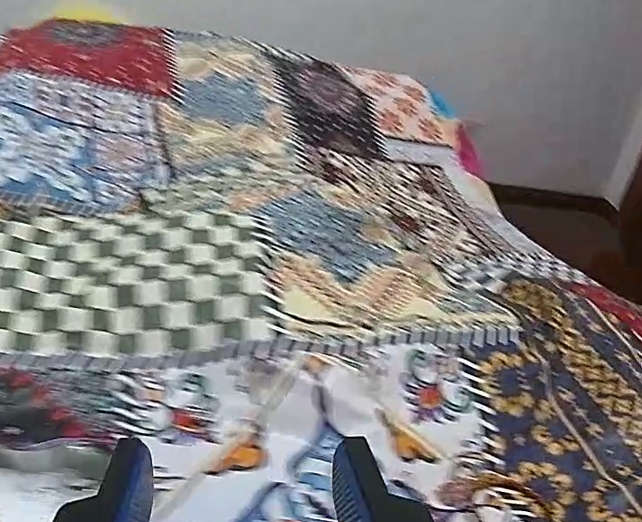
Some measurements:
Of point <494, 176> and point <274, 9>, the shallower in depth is point <274, 9>.
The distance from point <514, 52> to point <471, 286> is 1.6m.
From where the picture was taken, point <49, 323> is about 0.3m away.
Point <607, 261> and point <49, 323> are 2.1m apart.
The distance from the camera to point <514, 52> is 1.7m.
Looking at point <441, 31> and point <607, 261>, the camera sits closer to point <441, 31>.
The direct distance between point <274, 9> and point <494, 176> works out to 1.1m.
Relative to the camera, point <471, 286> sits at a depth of 0.5m.
